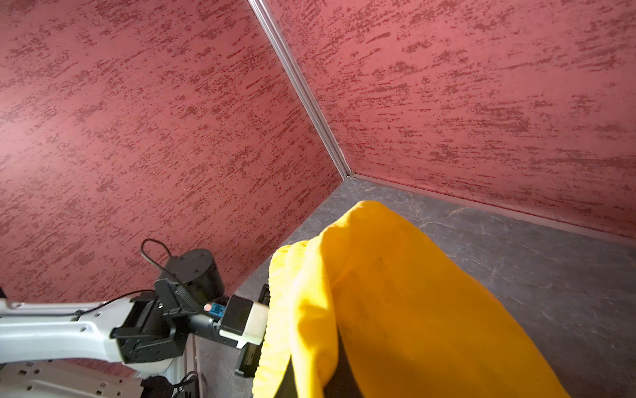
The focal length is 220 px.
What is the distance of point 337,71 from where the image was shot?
0.606 meters

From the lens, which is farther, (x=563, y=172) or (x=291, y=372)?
(x=563, y=172)

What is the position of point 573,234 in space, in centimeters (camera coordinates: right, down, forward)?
(43.9, 6.5, 37.7)

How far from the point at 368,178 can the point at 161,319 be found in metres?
0.684

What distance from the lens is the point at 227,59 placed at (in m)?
0.653

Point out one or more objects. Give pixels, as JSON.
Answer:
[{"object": "yellow shorts", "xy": [396, 310]}]

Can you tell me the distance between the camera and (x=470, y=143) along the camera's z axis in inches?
17.66

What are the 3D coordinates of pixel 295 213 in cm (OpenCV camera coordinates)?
(-7.4, 7.3, 86.8)

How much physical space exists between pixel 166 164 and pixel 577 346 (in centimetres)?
87.2

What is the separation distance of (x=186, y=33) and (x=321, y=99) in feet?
1.345

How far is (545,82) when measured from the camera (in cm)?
30.6

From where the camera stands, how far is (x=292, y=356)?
0.069 m

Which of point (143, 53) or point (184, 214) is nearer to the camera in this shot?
point (143, 53)

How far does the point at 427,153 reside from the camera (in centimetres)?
55.0

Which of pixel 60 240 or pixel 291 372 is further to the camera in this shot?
pixel 60 240

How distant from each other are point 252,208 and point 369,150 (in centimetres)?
43.8

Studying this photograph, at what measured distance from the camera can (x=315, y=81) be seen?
716 millimetres

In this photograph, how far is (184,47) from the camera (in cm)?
59.7
